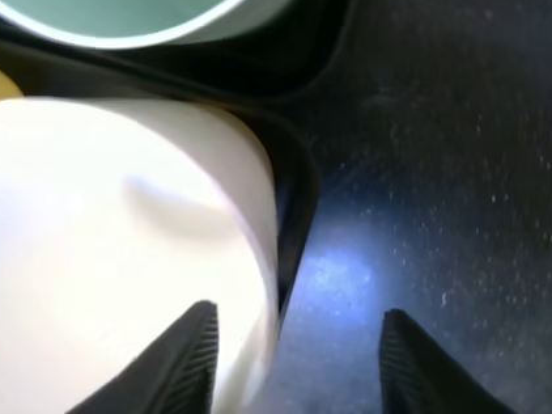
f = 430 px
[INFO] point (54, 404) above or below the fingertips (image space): below
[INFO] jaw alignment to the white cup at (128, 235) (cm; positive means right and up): [-5.2, 0.1]
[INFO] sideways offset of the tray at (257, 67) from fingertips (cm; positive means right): -1.7
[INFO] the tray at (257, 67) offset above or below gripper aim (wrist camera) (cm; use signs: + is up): 4.0
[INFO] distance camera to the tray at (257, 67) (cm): 14.3
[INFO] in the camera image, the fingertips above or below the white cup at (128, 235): below
